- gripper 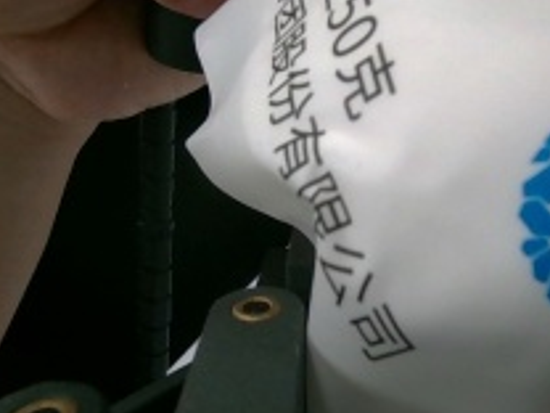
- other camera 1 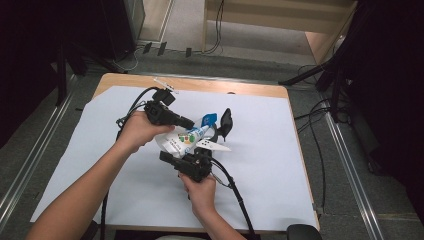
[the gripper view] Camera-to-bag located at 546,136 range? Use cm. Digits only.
5.0
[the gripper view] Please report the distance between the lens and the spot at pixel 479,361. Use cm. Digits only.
6.0
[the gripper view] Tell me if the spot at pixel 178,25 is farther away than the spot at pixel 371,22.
Yep.
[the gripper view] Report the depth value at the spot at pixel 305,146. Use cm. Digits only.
6.7
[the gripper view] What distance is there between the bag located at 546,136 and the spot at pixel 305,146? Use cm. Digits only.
2.7
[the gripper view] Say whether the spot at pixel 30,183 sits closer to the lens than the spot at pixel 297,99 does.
Nope.
